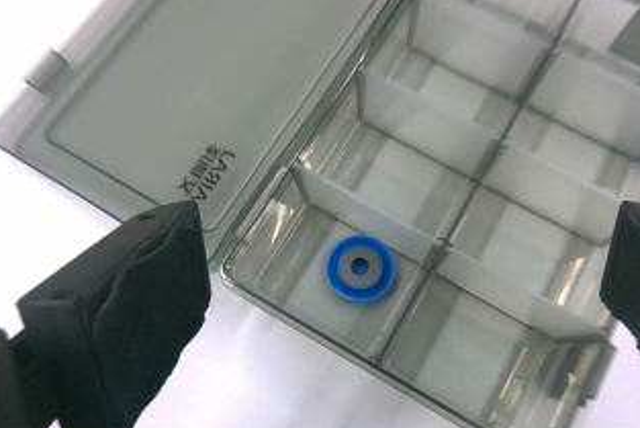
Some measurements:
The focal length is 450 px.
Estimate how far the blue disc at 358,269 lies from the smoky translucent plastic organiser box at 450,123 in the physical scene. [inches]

2.9 inches

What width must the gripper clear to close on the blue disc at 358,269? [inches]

1.2 inches

